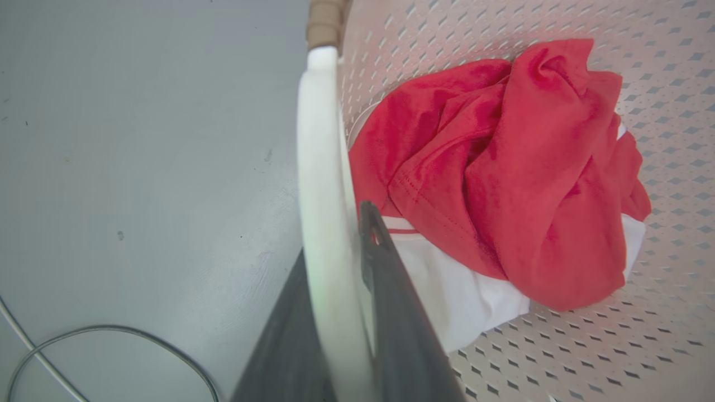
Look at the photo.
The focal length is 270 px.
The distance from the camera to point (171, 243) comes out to 28.9 cm.
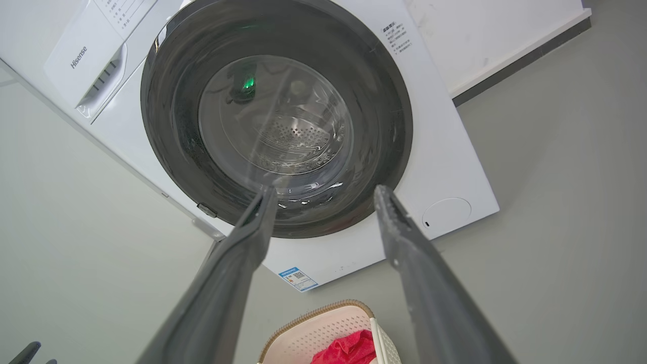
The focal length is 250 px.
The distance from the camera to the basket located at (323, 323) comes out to 57.3 cm.
